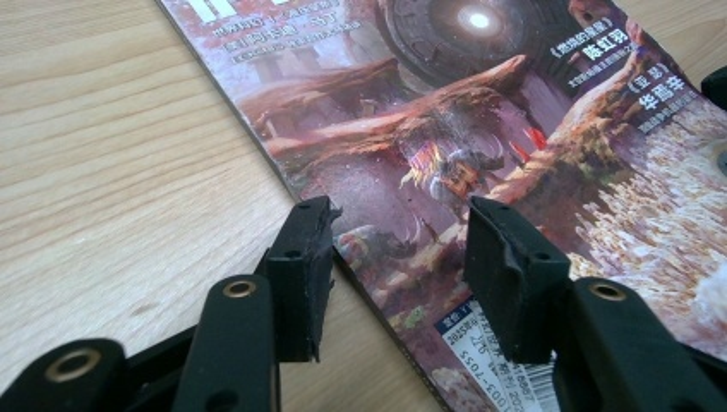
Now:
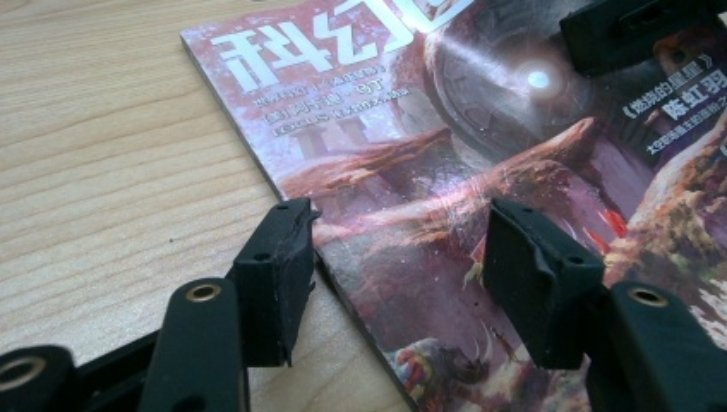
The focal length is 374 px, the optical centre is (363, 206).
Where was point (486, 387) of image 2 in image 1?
moved
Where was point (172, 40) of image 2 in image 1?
out of view
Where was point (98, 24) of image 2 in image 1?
out of view
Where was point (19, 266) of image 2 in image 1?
out of view
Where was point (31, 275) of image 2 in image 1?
out of view
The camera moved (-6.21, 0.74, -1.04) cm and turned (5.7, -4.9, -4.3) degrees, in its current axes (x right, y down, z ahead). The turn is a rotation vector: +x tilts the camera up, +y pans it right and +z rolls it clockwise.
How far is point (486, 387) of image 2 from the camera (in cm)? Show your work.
Match in image 1: it moved, so can't triangulate
Depth by eye ≈ 9.2 cm
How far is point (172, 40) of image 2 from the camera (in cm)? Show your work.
Match in image 1: out of view, so can't triangulate
Depth by eye ≈ 16.9 cm
